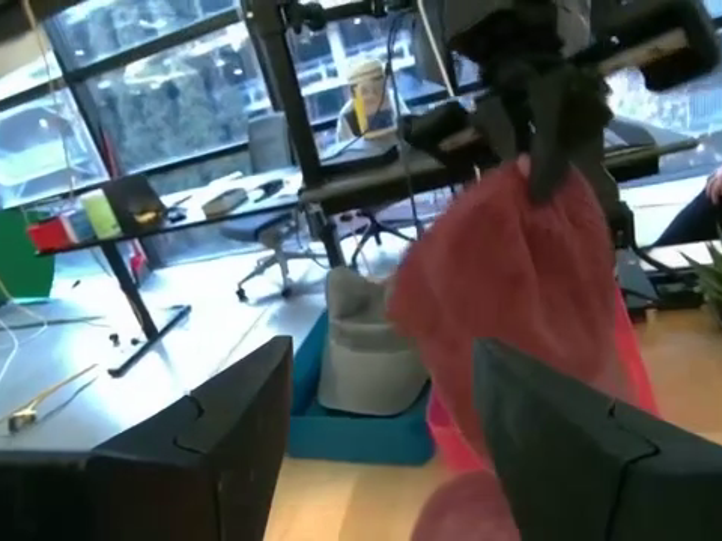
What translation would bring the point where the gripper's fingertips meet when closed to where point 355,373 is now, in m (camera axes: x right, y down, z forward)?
(-0.011, 0.104, 0.475)

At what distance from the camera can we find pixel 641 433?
0.219 feet

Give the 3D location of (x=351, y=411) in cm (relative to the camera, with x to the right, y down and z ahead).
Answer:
(-1.3, 16.6, 57.4)

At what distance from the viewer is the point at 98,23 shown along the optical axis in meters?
3.318

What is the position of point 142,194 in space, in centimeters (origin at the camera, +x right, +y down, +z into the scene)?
(-110.7, -38.3, 239.1)

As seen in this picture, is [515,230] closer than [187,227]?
Yes

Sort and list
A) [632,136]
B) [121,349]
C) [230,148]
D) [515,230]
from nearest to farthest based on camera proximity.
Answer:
1. [515,230]
2. [632,136]
3. [121,349]
4. [230,148]

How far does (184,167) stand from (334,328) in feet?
11.062

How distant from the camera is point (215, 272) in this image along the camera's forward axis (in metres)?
3.627

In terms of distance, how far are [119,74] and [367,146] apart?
3.061m

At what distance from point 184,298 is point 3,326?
5.642 ft

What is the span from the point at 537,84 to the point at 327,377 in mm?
426

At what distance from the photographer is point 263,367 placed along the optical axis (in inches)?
3.34

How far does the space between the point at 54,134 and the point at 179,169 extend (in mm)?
1161

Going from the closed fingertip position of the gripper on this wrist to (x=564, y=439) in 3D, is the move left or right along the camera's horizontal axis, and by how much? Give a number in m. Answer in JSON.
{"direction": "right", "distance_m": 0.025}

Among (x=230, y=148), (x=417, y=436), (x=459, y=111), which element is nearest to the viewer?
(x=459, y=111)

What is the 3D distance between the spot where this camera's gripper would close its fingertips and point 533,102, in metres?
0.259

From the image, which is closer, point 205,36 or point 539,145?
point 539,145

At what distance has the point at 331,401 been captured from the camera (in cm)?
59.5

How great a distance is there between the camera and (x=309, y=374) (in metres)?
0.624

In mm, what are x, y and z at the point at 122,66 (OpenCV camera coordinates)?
(-1724, -1472, 3404)

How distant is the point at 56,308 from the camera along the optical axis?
3834 millimetres

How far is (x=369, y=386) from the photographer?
1.883ft

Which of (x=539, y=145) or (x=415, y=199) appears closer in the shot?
(x=539, y=145)

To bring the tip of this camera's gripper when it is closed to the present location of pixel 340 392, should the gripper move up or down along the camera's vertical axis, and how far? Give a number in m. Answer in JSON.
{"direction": "down", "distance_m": 0.129}

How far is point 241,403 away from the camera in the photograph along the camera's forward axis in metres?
0.070

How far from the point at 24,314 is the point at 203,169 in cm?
204.2
